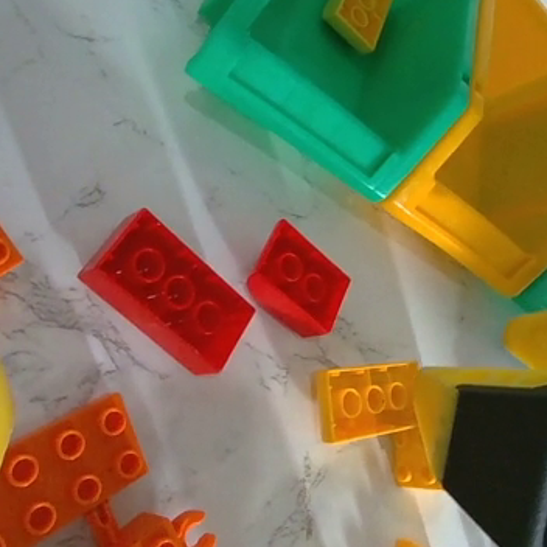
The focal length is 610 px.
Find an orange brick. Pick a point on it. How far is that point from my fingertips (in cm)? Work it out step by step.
Where the fingertips would meet: pixel (314, 389), depth ~ 9.5 cm
Orange brick: pixel (62, 482), depth ~ 19.8 cm
Forward = object depth - fingertip depth = 19.8 - 9.5 = 10.3 cm
Right of the fingertips ~ -8.2 cm
Down from the fingertips ~ 6.3 cm
Straight-line distance = sqrt(forward**2 + right**2 + down**2) = sqrt(10.3**2 + (-8.2)**2 + 6.3**2) = 14.6 cm
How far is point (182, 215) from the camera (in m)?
0.269
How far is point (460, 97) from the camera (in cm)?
29.7
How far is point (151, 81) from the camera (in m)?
0.277
